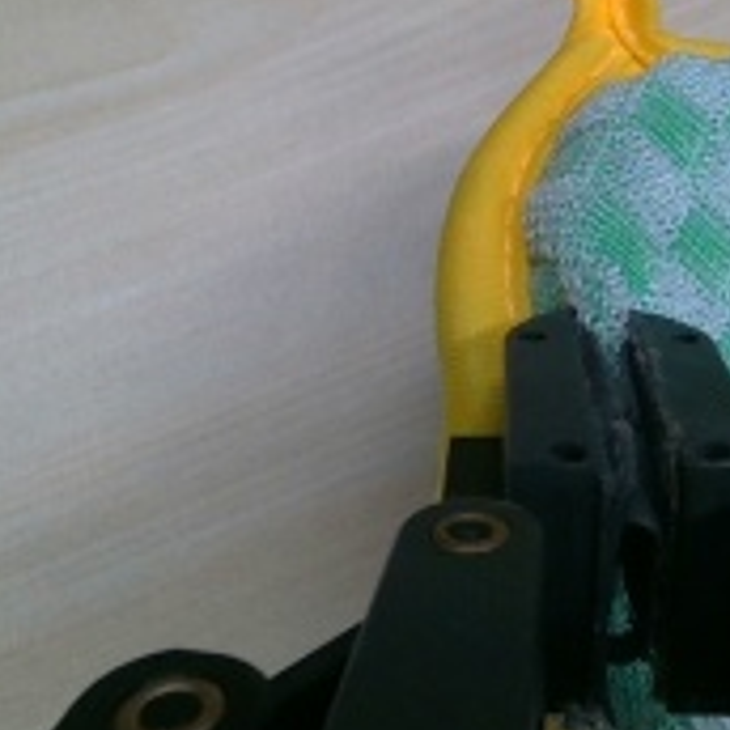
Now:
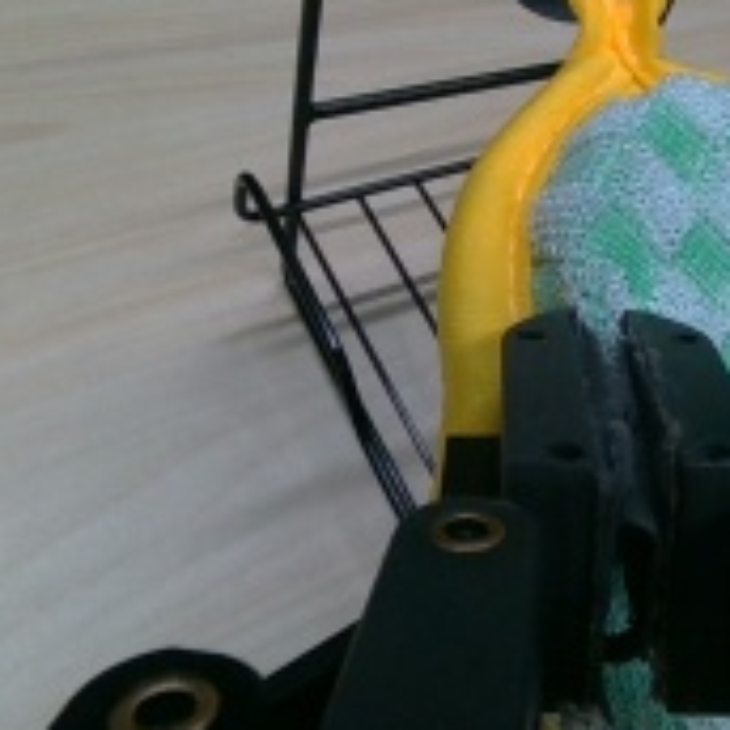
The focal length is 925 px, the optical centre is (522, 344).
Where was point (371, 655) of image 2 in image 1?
on the gripper
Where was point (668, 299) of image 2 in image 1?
moved
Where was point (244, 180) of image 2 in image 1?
out of view
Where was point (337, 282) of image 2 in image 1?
out of view
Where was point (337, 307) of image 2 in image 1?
out of view
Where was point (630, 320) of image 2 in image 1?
moved
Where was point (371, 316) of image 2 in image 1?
out of view
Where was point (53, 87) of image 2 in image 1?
out of view
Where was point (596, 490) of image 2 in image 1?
on the gripper
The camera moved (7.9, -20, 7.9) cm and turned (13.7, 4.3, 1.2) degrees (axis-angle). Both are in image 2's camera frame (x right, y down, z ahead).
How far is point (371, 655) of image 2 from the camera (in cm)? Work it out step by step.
In image 1: it moves with the camera, so can't triangulate
Estimated depth ≈ 6.0 cm
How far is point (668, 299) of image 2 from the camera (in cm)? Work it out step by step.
In image 1: it moved, so can't triangulate
Estimated depth ≈ 13.0 cm
